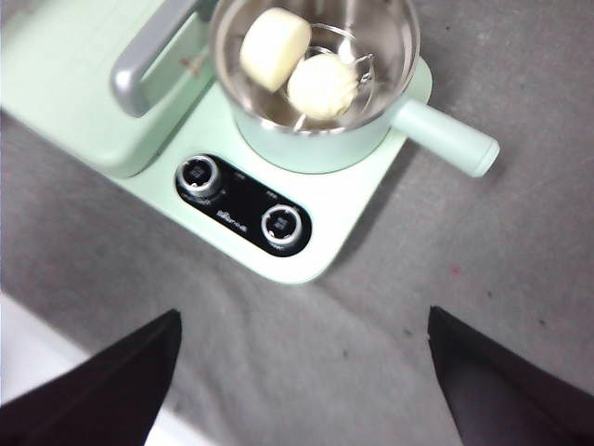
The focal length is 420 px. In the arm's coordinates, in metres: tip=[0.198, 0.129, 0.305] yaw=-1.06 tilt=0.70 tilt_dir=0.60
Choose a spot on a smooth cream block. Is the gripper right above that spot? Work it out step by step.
Smooth cream block: at (276, 47)
Spot straight below the gripper: (324, 349)
Gap right in the image: about -0.035 m
Gap up in the image: about 0.219 m
Image right, in the arm's axes = (cos(yaw), sin(yaw)) = (cos(-1.06), sin(-1.06)) = (0.489, -0.872)
Image up, in the arm's axes = (-sin(yaw), cos(yaw)) = (0.872, 0.489)
Move = gap right * image right + gap up * image up = -0.035 * (0.489, -0.872) + 0.219 * (0.872, 0.489) = (0.174, 0.138) m
Goal = tip + move = (0.198, 0.129) + (0.174, 0.138) = (0.372, 0.267) m
Distance to move = sqrt(0.174^2 + 0.138^2) = 0.222 m
Lined up (within 0.02 m)? 0.222 >= 0.02, so no
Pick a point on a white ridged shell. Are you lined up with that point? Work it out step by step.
White ridged shell: at (322, 85)
Spot straight below the gripper: (324, 349)
Gap right in the image: about 0.001 m
Gap up in the image: about 0.192 m
Image right, in the arm's axes = (cos(yaw), sin(yaw)) = (cos(-1.06), sin(-1.06)) = (0.489, -0.872)
Image up, in the arm's axes = (-sin(yaw), cos(yaw)) = (0.872, 0.489)
Move = gap right * image right + gap up * image up = 0.001 * (0.489, -0.872) + 0.192 * (0.872, 0.489) = (0.168, 0.093) m
Goal = tip + move = (0.198, 0.129) + (0.168, 0.093) = (0.366, 0.222) m
Distance to move = sqrt(0.168^2 + 0.093^2) = 0.192 m
Lined up (within 0.02 m)? 0.192 >= 0.02, so no
